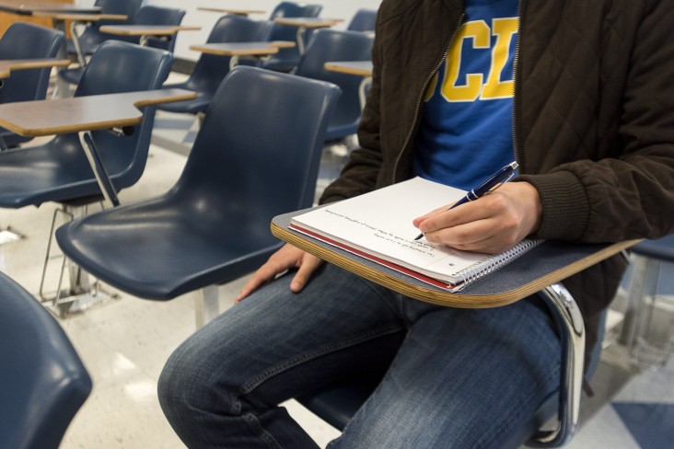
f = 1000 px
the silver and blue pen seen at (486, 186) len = 13.5 centimeters
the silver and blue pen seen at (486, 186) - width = 1.2 centimeters
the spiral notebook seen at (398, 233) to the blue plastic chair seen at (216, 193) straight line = 85.0 centimeters
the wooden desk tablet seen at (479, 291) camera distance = 101.8 centimeters
